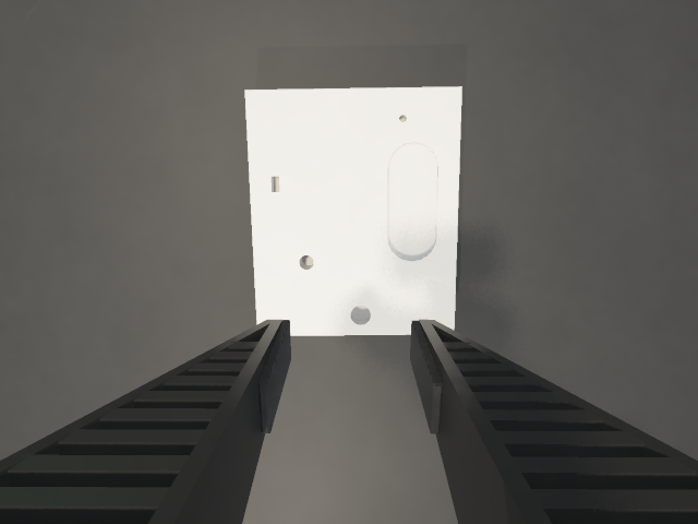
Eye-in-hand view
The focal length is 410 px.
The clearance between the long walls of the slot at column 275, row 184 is 0.2 inches.
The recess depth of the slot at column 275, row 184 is 0.3 inches.
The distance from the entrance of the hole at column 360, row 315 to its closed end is 0.3 inches.
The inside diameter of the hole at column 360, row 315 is 0.5 inches.
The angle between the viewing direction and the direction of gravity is 10 degrees.
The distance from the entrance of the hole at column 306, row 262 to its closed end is 0.6 inches.
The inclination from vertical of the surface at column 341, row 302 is 90 degrees.
